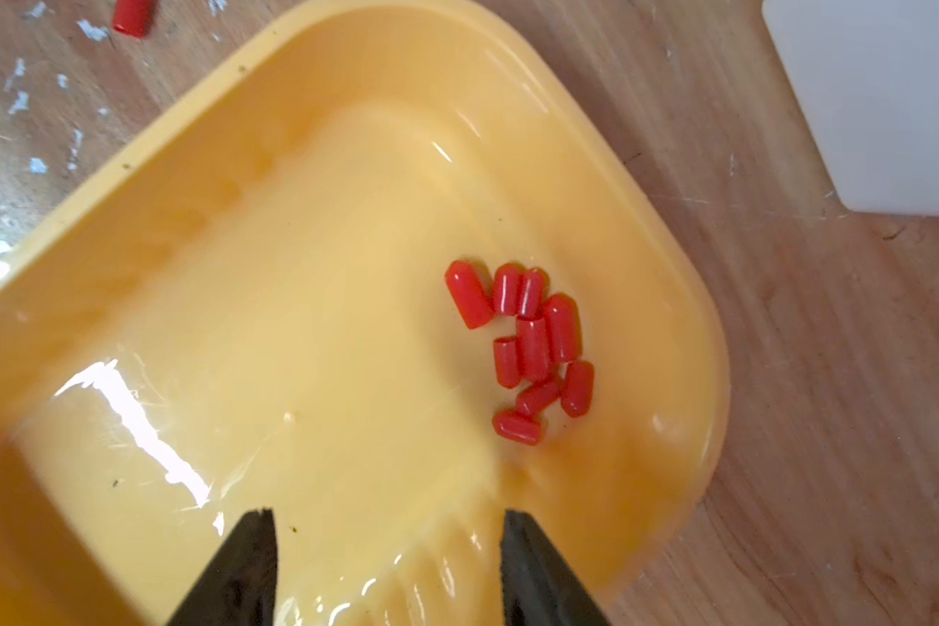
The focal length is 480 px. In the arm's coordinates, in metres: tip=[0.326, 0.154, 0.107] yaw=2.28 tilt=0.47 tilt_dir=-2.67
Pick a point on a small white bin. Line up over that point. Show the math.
Small white bin: pixel (881, 78)
Where the gripper would land: (374, 410)
Gap right in the image ≈ 0.176 m
Gap up in the image ≈ 0.116 m
Image right, in the arm's axes = (cos(yaw), sin(yaw)) = (cos(2.28), sin(2.28)) = (-0.651, 0.759)
Image up, in the arm's axes = (-sin(yaw), cos(yaw)) = (-0.759, -0.651)
Move = gap right × image right + gap up × image up = 0.176 × (-0.651, 0.759) + 0.116 × (-0.759, -0.651) = (-0.203, 0.058) m
Goal = tip + move = (0.326, 0.154) + (-0.203, 0.058) = (0.123, 0.212) m
Distance to move = √((-0.203)² + 0.058²) = 0.211 m
Lined up before moving (within 0.02 m)? 0.211 ≥ 0.02, so no
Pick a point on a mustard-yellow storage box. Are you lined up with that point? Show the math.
Mustard-yellow storage box: pixel (249, 298)
Where the gripper would land: (374, 410)
Gap right in the image ≈ -0.048 m
Gap up in the image ≈ 0.040 m
Image right, in the arm's axes = (cos(yaw), sin(yaw)) = (cos(2.28), sin(2.28)) = (-0.651, 0.759)
Image up, in the arm's axes = (-sin(yaw), cos(yaw)) = (-0.759, -0.651)
Move = gap right × image right + gap up × image up = -0.048 × (-0.651, 0.759) + 0.040 × (-0.759, -0.651) = (0.001, -0.062) m
Goal = tip + move = (0.326, 0.154) + (0.001, -0.062) = (0.327, 0.092) m
Distance to move = √(0.001² + (-0.062)²) = 0.062 m
Lined up (within 0.02 m)? 0.062 ≥ 0.02, so no
